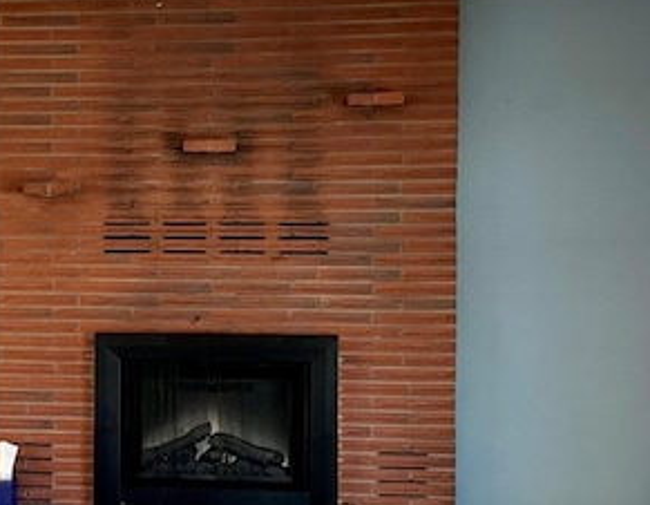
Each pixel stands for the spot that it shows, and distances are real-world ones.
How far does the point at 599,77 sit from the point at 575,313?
0.84 metres

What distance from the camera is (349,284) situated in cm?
333

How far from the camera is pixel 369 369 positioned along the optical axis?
333 centimetres

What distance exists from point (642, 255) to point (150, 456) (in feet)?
6.17

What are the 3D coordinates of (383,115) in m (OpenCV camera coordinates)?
(0.20, -0.48, 3.32)

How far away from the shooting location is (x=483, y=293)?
11.2ft

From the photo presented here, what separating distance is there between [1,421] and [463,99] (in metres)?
2.05

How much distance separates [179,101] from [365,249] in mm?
845

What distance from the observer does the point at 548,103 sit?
3413mm

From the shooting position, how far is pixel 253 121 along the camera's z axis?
3.32m

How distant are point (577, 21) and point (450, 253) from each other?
0.93 meters

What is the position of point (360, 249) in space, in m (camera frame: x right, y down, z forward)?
(0.12, -0.01, 3.33)

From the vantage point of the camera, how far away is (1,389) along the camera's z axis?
333cm

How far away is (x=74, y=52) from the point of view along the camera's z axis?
130 inches

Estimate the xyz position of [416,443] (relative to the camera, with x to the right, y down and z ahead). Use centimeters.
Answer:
(32, 67, 333)

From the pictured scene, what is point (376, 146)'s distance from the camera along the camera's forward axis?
3325 millimetres

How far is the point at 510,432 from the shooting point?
3.42 metres

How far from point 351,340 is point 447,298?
0.37 m
